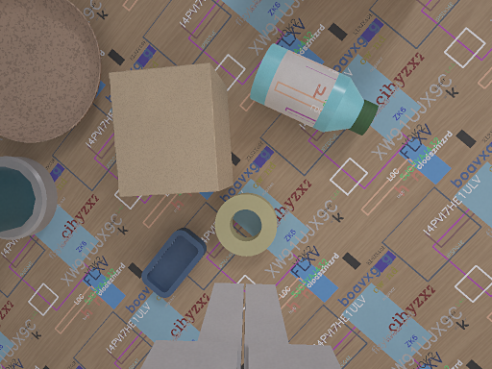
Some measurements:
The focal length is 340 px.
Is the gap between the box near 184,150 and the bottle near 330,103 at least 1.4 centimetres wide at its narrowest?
yes
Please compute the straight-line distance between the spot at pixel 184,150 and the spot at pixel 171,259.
14.3 centimetres
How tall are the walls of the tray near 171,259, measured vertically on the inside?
0.8 centimetres
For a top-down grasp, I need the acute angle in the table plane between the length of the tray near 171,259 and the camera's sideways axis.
51°
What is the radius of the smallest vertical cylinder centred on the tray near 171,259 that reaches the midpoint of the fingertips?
10.6 centimetres
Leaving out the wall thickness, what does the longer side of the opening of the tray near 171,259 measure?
6.1 centimetres
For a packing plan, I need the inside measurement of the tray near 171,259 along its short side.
2.7 centimetres
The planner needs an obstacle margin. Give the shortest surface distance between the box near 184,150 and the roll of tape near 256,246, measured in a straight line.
1.1 centimetres
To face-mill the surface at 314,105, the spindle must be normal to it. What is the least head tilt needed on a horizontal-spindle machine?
62°
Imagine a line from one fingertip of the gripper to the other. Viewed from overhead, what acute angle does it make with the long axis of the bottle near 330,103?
24°
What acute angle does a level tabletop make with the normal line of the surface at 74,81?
90°
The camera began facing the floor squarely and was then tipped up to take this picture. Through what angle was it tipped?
7°
